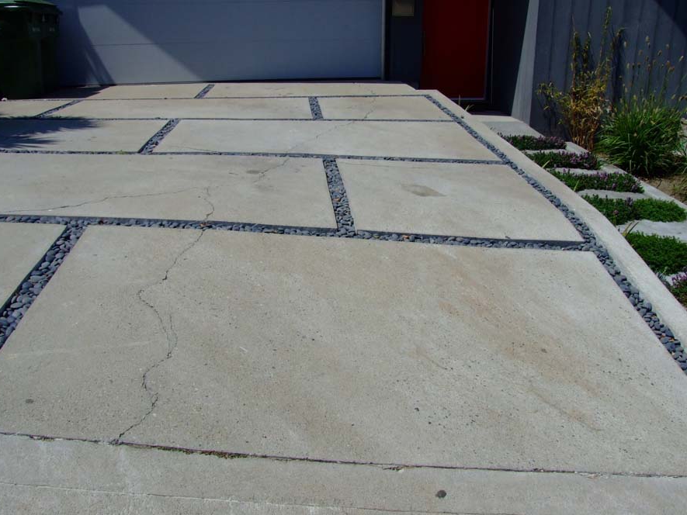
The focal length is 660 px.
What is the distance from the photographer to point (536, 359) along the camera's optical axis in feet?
10.5

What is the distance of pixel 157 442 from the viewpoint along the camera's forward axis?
100 inches

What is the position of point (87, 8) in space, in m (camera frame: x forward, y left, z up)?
(10.68, 4.14, 4.04)

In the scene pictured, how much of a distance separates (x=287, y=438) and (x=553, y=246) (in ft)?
8.11

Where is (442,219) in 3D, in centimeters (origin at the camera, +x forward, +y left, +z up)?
(462, -69, 27)

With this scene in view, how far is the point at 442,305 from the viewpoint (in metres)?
3.57

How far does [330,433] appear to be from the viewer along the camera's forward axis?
2660 millimetres

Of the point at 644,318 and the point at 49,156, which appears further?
the point at 49,156

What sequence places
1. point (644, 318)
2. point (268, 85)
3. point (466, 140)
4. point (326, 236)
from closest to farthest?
point (644, 318)
point (326, 236)
point (466, 140)
point (268, 85)

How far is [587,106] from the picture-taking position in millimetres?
8051

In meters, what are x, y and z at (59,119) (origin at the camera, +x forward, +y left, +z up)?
(7.64, 3.29, 1.59)

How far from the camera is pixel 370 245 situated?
4177 millimetres

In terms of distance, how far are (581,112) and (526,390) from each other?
19.7 ft

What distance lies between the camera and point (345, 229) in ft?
14.4

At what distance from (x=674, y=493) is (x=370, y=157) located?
4.26m

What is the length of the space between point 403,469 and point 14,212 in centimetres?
326

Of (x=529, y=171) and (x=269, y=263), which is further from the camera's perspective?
(x=529, y=171)

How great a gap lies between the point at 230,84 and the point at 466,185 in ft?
21.5

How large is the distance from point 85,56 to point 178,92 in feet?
7.05

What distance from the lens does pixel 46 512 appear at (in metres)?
2.21

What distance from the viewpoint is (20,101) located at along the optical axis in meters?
9.15

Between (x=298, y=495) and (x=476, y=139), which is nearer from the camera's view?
(x=298, y=495)

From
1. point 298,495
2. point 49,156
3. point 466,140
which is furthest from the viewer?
point 466,140
